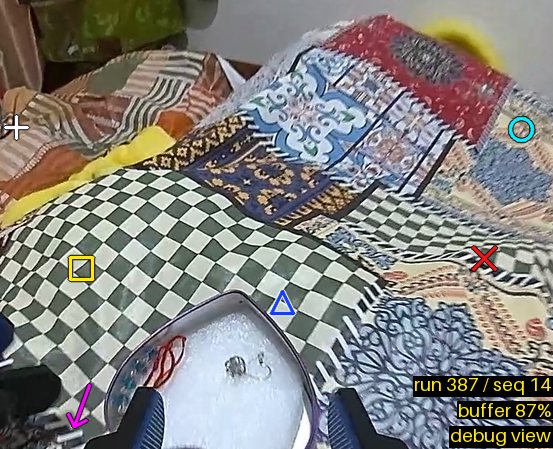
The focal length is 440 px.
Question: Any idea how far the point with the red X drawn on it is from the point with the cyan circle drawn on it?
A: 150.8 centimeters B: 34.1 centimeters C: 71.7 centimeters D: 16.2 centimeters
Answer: B

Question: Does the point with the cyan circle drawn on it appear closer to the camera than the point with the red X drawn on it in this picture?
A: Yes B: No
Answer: B

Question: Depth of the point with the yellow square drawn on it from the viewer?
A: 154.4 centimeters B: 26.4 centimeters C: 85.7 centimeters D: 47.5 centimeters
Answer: B

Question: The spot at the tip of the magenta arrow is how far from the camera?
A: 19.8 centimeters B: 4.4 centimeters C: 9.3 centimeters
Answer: A

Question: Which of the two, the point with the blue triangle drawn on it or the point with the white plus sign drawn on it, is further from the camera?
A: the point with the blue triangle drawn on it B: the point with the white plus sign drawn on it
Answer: B

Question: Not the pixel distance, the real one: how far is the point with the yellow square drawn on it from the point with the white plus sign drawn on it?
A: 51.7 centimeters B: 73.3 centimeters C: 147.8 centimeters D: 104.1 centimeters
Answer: B

